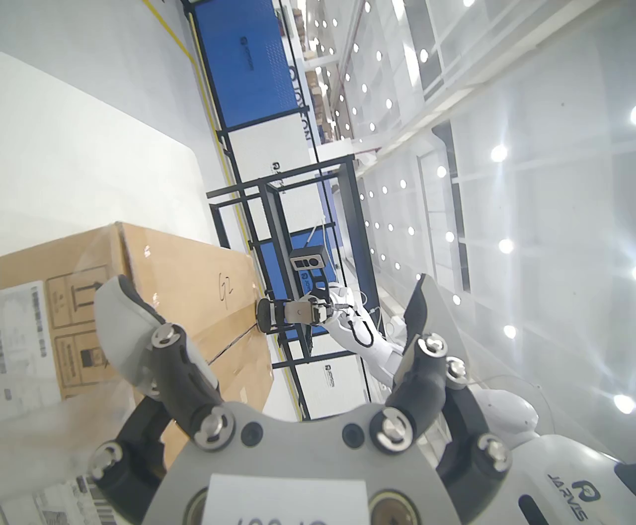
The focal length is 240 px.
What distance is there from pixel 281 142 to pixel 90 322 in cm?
314.1

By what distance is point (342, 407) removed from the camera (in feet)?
12.112

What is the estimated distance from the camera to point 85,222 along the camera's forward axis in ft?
0.943

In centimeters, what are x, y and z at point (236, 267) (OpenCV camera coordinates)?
(-9.9, 0.1, 34.6)

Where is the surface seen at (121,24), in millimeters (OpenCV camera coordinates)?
(-1212, -1610, 1393)

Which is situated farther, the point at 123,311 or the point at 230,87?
the point at 230,87

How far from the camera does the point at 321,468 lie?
5.4 centimetres

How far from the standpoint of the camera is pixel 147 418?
75 mm

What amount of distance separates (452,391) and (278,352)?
11.946 feet

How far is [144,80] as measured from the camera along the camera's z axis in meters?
1.582

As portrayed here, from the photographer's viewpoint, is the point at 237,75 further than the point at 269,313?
Yes

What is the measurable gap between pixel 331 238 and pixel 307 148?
3.768 ft

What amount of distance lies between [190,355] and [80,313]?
116 mm

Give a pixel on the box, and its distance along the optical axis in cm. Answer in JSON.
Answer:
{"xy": [173, 278], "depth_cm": 18.9}

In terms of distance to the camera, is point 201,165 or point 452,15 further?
point 452,15

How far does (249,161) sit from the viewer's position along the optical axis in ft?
9.609

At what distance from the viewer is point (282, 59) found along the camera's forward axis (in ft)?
8.771

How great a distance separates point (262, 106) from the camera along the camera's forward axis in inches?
109.69
